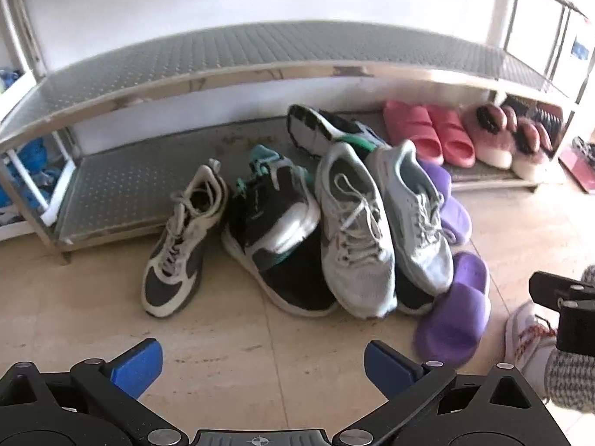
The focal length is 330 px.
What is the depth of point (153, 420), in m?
0.067
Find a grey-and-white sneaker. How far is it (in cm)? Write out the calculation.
Location: (180, 252)
Endpoints: (155, 317), (218, 161)
Apparent size = √((218 − 155)² + (317 − 161)²) = 168 px
True size ≈ 25.8 cm
Depth = focal length × true size ÷ apparent size = 330 × 25.8 ÷ 168 = 50.7 cm
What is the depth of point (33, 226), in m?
0.489
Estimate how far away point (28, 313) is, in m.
0.531
